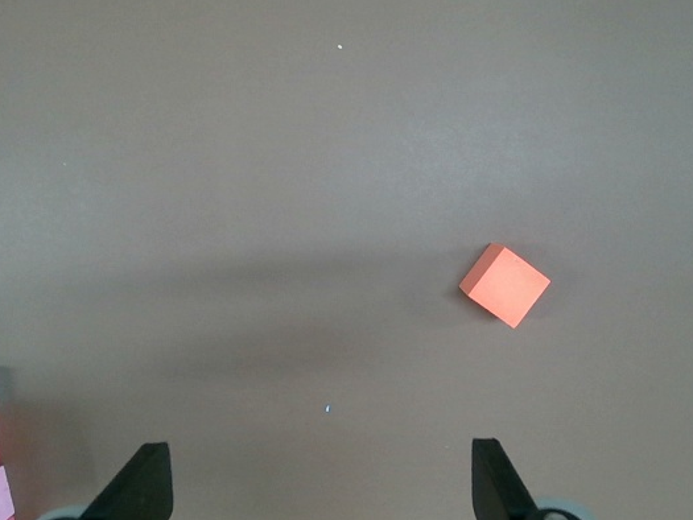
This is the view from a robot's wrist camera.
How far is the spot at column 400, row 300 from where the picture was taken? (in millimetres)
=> I'd say 576 mm.
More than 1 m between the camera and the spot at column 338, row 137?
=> no
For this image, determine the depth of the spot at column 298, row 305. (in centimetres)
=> Its depth is about 58.4 cm.
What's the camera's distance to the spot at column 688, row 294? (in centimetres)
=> Around 55.5 cm.
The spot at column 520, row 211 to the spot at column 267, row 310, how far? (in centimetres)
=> Estimated: 30.5 cm.
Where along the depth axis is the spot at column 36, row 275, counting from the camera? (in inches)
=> About 23.6 in from the camera.
